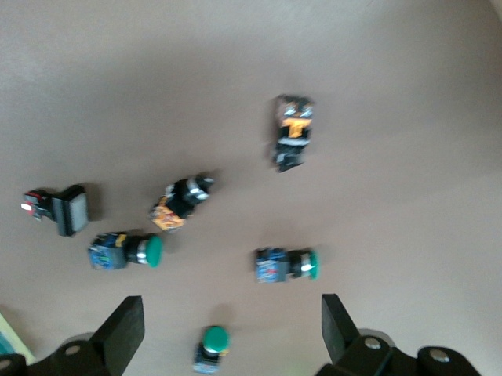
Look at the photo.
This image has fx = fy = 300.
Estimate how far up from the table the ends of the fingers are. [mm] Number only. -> 199
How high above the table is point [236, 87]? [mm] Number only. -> 0
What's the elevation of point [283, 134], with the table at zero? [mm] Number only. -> 32
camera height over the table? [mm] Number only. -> 318
